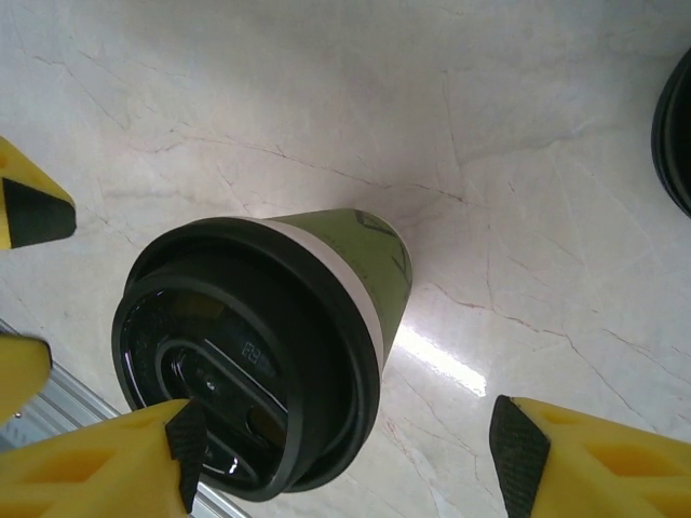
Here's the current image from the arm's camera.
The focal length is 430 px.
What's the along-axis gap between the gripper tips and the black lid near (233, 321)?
2.4 centimetres.

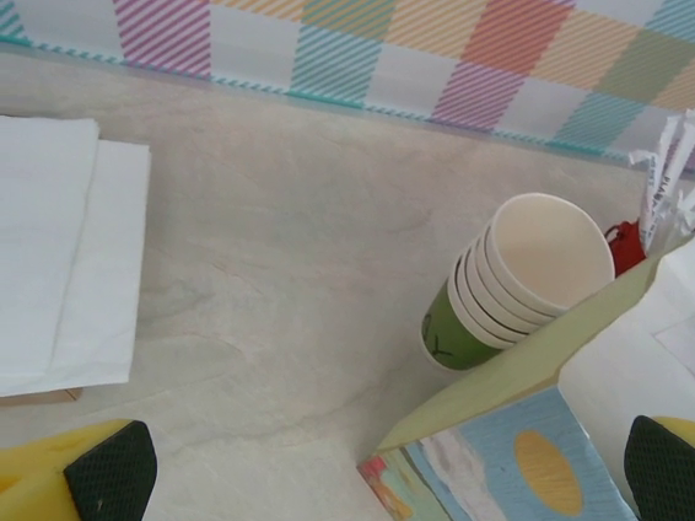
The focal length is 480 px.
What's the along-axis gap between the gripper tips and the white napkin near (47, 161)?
28.1 centimetres.

